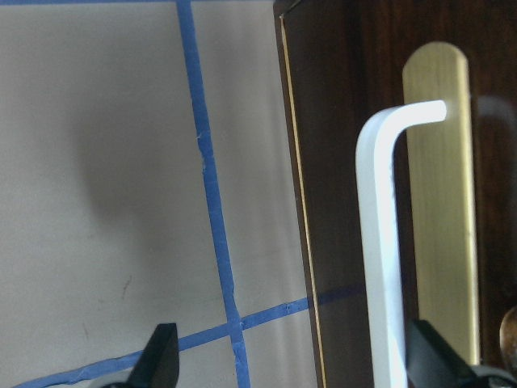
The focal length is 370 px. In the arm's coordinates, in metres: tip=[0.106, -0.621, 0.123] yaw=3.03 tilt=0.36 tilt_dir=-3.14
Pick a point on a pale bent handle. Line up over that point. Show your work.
Pale bent handle: pixel (379, 267)
Spot straight below the gripper: (219, 262)
Error right in the image: about 0.023 m
Error up in the image: about 0.032 m
Image right, in the arm's axes = (cos(yaw), sin(yaw)) = (cos(3.03), sin(3.03)) = (-0.994, 0.111)
Image up, in the arm's axes = (-sin(yaw), cos(yaw)) = (-0.111, -0.994)
Move = error right * image right + error up * image up = 0.023 * (-0.994, 0.111) + 0.032 * (-0.111, -0.994) = (-0.026, -0.029) m
Goal = tip + move = (0.106, -0.621) + (-0.026, -0.029) = (0.080, -0.650) m
Length of the move = sqrt((-0.026)^2 + (-0.029)^2) = 0.039 m
Lined up to begin with (within 0.02 m)? 0.039 >= 0.02, so no
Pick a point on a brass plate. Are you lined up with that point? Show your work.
Brass plate: pixel (440, 203)
Spot straight below the gripper: (219, 262)
Error right in the image: about 0.049 m
Error up in the image: about 0.055 m
Image right, in the arm's axes = (cos(yaw), sin(yaw)) = (cos(3.03), sin(3.03)) = (-0.994, 0.111)
Image up, in the arm's axes = (-sin(yaw), cos(yaw)) = (-0.111, -0.994)
Move = error right * image right + error up * image up = 0.049 * (-0.994, 0.111) + 0.055 * (-0.111, -0.994) = (-0.055, -0.049) m
Goal = tip + move = (0.106, -0.621) + (-0.055, -0.049) = (0.051, -0.670) m
Length of the move = sqrt((-0.055)^2 + (-0.049)^2) = 0.074 m
Lined up (within 0.02 m)? 0.074 >= 0.02, so no
